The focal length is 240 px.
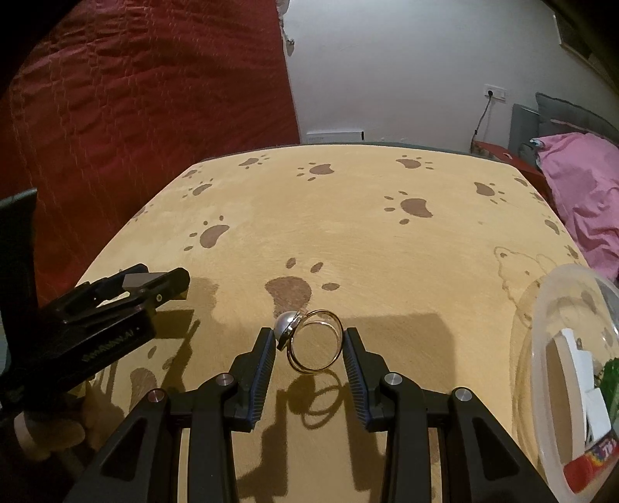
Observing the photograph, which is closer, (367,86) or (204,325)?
(204,325)

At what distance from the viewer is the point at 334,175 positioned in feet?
1.095

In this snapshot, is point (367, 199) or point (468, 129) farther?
point (468, 129)

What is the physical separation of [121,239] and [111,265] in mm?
79

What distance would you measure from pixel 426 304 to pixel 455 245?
0.083m

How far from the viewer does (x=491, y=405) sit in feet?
0.348

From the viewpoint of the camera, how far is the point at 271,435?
12.2 cm

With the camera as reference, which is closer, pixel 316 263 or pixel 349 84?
pixel 316 263

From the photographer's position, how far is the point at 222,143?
0.686m

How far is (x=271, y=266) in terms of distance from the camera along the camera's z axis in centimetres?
22.2

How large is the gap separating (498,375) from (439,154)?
15.81 inches

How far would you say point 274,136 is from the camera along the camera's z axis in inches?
42.42

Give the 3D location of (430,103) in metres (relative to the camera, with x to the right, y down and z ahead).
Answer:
(0.775, -1.100, 1.111)

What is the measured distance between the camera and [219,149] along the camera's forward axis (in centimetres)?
67.9

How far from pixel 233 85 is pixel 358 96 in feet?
3.067

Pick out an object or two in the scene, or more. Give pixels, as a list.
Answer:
- wall socket (495, 92)
- clear bowl (561, 348)

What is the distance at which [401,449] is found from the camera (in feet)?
0.148

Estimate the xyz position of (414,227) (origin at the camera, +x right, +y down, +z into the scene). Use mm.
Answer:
(109, -48, 232)
